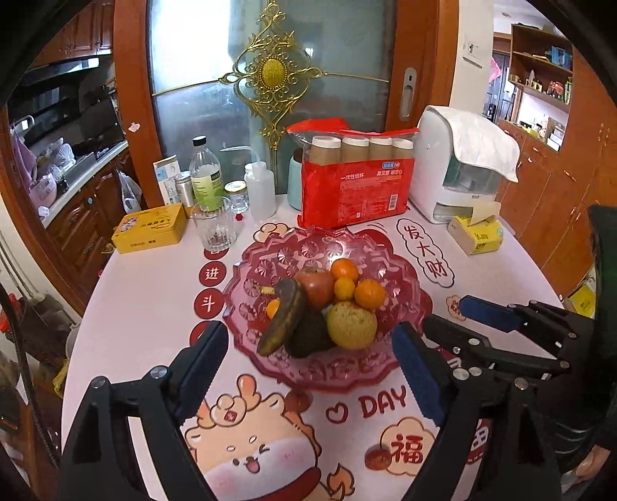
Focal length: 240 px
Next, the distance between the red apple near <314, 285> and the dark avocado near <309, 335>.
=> About 79 millimeters
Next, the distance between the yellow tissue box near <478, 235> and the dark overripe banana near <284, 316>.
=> About 487 millimeters
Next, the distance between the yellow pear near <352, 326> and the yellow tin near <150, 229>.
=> About 456 millimeters
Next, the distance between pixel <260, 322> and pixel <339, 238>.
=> About 194 millimeters
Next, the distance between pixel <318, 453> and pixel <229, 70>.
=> About 733 millimeters
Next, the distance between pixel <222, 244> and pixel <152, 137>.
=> About 357 millimeters
